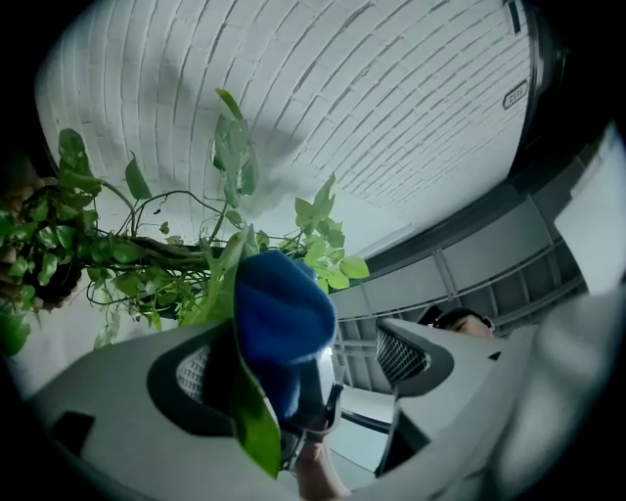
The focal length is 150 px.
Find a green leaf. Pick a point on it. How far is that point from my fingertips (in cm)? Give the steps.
Where the fingertips would meet: pixel (321, 317), depth ≈ 11.0 cm
Green leaf: pixel (353, 266), depth ≈ 71.3 cm
Forward = object depth - fingertip depth = 71.3 - 11.0 = 60.3 cm
Right of the fingertips ≈ 19.9 cm
Down from the fingertips ≈ 3.3 cm
Total distance = sqrt(forward^2 + right^2 + down^2) = sqrt(60.3^2 + 19.9^2 + 3.3^2) = 63.6 cm
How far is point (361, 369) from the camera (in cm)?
263.4
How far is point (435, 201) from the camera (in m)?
1.128
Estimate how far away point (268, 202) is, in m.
0.762
